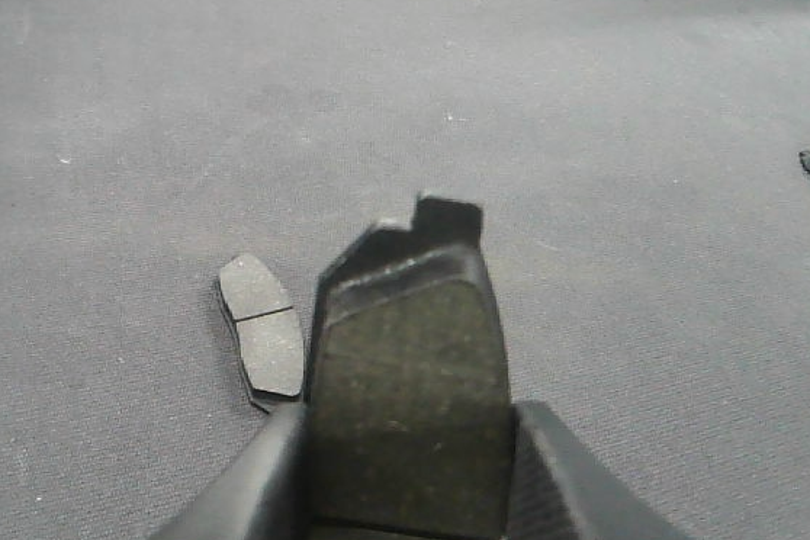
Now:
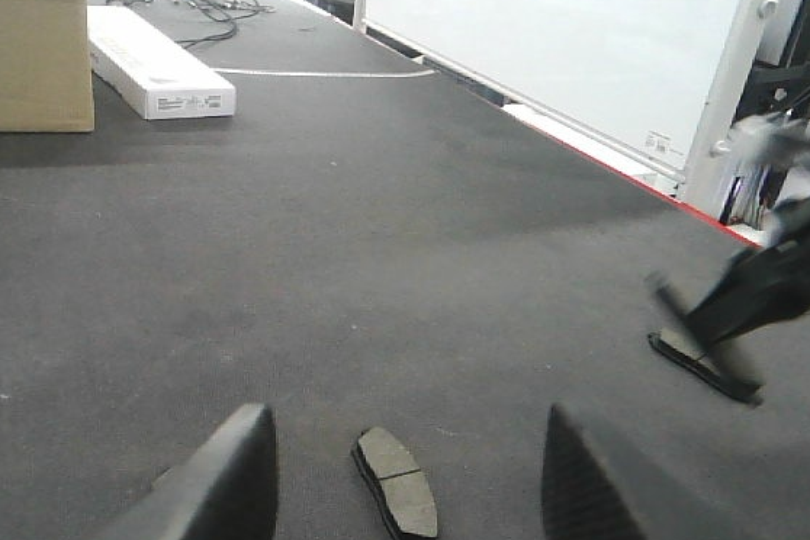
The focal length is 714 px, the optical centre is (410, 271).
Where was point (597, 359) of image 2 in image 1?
[734, 176]
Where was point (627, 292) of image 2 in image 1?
[780, 100]
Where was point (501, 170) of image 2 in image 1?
out of view
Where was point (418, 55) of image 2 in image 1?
out of view
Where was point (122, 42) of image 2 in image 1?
out of view
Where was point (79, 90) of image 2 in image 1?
out of view
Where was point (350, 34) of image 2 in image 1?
out of view
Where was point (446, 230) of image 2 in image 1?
[566, 10]
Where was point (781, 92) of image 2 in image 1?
out of view
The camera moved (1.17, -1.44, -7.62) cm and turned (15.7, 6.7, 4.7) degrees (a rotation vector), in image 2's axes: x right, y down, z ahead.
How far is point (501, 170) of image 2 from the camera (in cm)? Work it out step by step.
Same point in image 1: out of view, so can't triangulate
Depth ≈ 110.4 cm
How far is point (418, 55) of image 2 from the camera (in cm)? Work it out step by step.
Same point in image 1: out of view, so can't triangulate
Depth ≈ 181.3 cm
